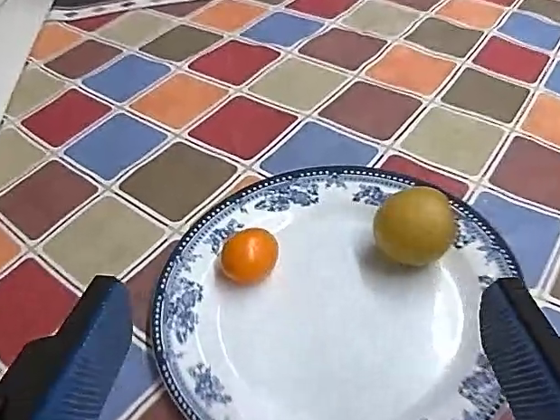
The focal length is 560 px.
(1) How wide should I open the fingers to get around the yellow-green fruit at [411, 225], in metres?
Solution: approx. 0.051m
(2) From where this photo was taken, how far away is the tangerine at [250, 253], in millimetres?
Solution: approx. 318mm
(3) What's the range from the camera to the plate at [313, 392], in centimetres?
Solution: approx. 27.2cm
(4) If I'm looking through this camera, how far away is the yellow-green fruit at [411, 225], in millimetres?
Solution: approx. 312mm
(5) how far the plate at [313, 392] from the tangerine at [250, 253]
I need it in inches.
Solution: approx. 3.5in
